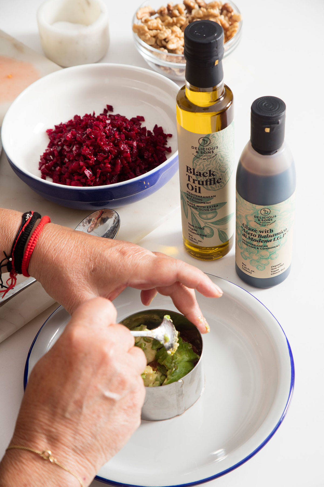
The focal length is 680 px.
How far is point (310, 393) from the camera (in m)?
0.622
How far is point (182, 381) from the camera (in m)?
0.572
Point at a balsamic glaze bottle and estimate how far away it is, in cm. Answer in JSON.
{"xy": [266, 198], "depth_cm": 60.3}
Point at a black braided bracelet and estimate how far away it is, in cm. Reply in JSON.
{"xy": [23, 242], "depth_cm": 65.5}
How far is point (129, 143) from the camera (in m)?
0.767
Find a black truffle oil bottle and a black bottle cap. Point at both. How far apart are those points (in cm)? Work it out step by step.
Black truffle oil bottle: pixel (205, 145), depth ~ 61.2 cm
Black bottle cap: pixel (203, 53), depth ~ 55.9 cm
Gap in the image plane ~ 6.8 cm
Depth gap = 61.2 - 55.9 = 5.3 cm
Straight-line distance = sqrt(gap in the image plane**2 + depth gap**2) = sqrt(6.8**2 + 5.3**2) = 8.6 cm
